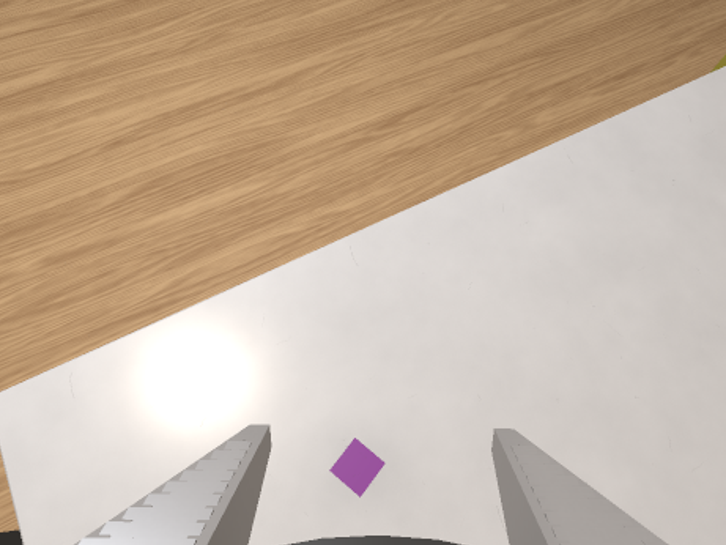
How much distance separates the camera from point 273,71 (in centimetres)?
133.7

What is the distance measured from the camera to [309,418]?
37.7 centimetres

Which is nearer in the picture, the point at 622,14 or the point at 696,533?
the point at 696,533

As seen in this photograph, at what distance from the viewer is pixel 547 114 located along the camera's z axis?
1.289 metres

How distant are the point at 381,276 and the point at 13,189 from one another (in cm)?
114.2

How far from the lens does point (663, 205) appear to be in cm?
45.1

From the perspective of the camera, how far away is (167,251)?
1.129m

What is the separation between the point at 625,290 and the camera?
1.367 ft

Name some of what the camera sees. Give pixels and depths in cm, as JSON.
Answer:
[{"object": "block", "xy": [358, 467], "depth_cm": 33.7}]

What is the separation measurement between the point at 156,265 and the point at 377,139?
1.988ft

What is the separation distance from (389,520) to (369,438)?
0.058m

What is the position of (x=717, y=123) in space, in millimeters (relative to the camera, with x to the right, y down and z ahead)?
(373, -157, 490)

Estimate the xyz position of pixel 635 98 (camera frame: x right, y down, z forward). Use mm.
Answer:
(761, -485, 1313)

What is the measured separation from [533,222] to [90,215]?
106.5cm

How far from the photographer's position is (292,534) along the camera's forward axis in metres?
0.346

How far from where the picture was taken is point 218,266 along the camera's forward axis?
1114mm
